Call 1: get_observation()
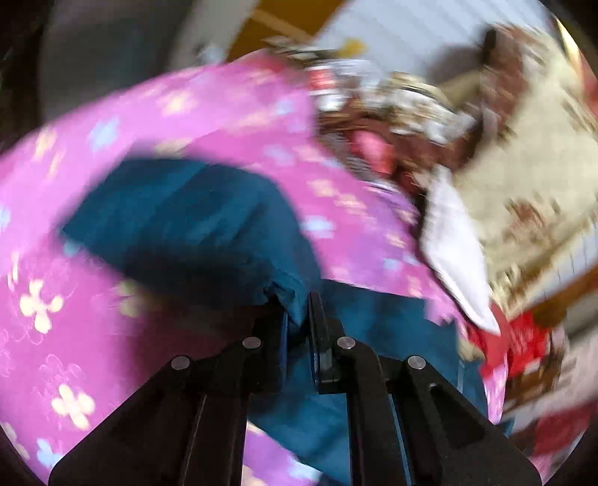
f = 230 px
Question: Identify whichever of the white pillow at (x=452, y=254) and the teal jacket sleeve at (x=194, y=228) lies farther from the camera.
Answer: The white pillow

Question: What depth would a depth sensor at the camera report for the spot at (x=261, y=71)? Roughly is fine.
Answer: About 16 inches

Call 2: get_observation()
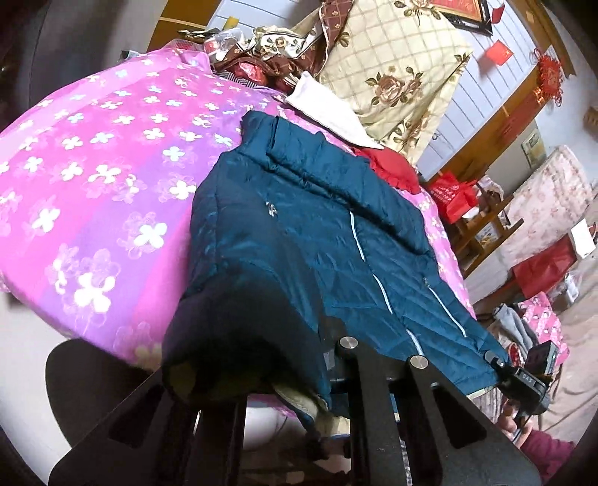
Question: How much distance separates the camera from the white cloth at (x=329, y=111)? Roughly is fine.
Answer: About 30 inches

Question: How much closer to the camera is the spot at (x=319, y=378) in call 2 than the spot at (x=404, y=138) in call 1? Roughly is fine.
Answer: 20 inches

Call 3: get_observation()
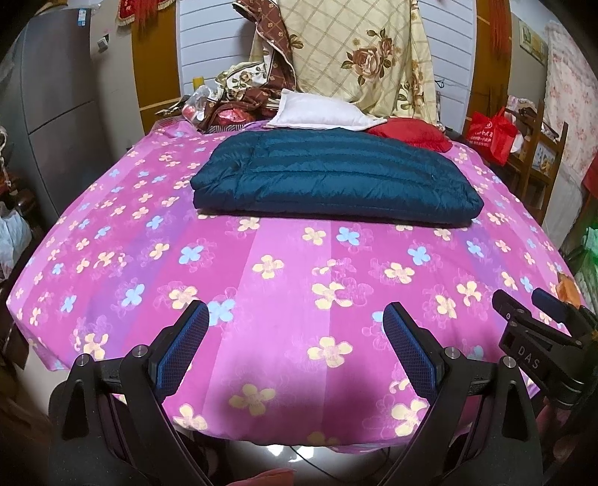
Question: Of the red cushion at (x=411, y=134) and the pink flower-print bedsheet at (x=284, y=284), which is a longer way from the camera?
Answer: The red cushion

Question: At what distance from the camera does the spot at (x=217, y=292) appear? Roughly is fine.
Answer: About 11 inches

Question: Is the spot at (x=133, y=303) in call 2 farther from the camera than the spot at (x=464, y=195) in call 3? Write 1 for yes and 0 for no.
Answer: 0

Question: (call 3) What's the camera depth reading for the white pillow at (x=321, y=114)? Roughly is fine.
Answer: About 29 inches

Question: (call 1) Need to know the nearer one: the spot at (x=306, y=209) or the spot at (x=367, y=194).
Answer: The spot at (x=306, y=209)

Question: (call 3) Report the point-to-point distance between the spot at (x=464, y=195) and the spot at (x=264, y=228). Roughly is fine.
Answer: About 15 inches

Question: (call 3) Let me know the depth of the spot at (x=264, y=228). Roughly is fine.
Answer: About 14 inches

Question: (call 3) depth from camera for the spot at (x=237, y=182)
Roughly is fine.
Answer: About 14 inches

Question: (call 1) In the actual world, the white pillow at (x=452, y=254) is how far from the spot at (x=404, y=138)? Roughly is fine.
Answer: About 14 inches

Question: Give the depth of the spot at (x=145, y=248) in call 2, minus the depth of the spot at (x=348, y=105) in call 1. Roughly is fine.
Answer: -12 inches

